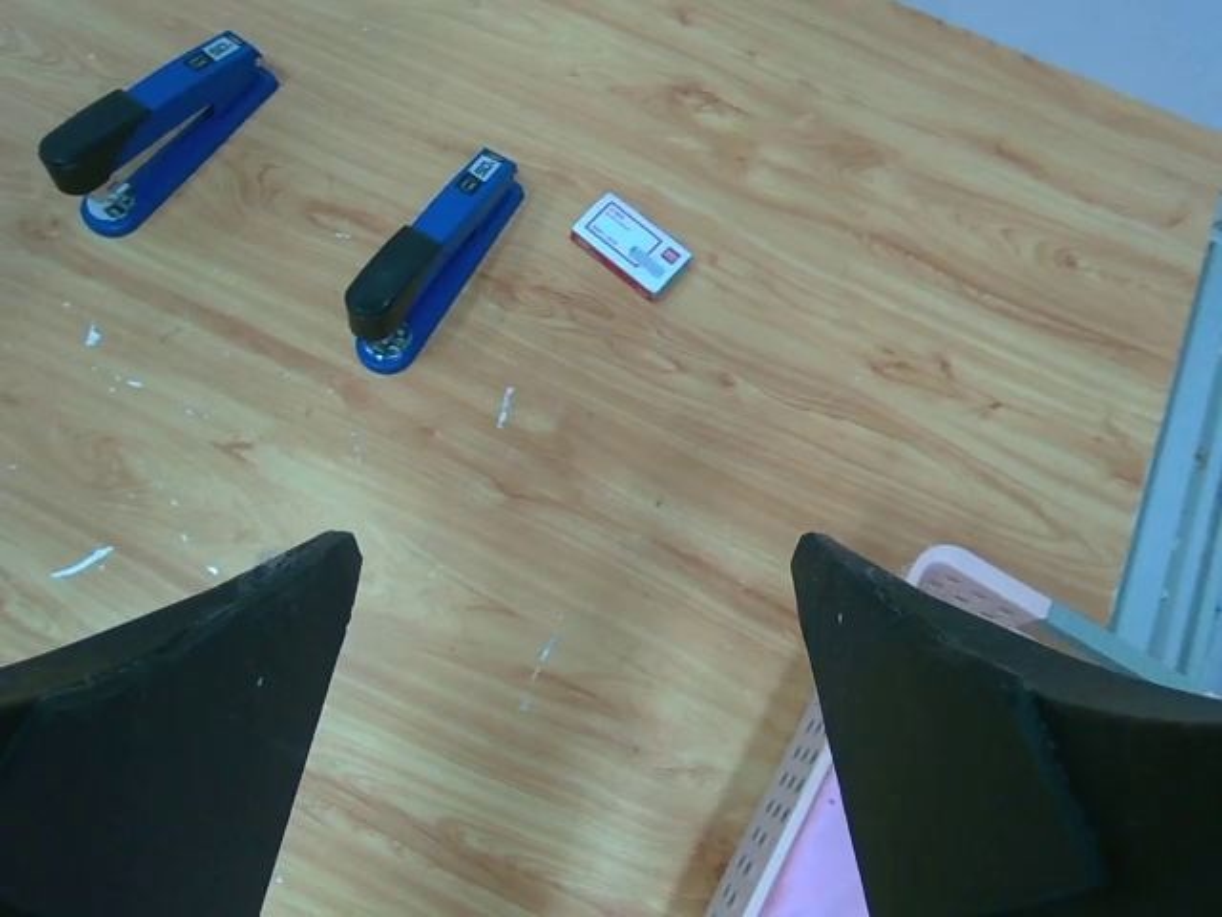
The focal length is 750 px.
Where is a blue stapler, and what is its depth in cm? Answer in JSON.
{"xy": [214, 86], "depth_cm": 46.1}
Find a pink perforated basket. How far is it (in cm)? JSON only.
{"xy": [791, 830], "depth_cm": 33.1}
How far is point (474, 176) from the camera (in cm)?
44.5
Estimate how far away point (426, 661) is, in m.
0.406
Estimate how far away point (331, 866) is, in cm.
37.6
